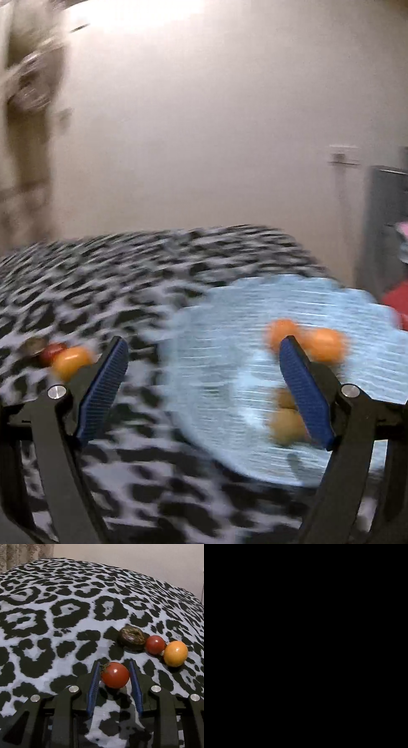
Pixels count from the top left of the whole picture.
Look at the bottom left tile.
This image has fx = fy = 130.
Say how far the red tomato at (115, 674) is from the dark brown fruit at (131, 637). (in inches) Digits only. 3.1
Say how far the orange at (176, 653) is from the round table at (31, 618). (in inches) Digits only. 8.8
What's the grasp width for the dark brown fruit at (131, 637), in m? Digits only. 0.041
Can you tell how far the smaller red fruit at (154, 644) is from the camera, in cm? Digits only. 18.1
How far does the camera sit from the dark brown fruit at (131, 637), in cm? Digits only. 17.7
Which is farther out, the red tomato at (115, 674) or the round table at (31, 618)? round table
